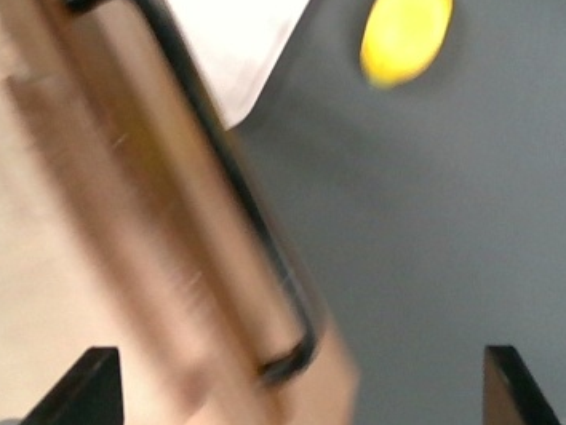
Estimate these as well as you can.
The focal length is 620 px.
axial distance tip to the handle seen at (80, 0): 4 cm.
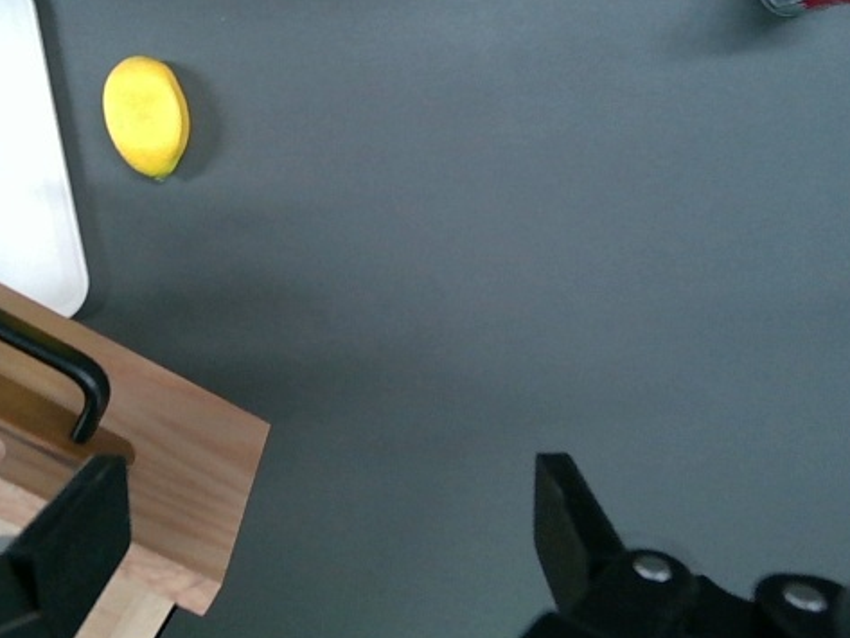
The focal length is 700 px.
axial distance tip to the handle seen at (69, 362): 10 cm.
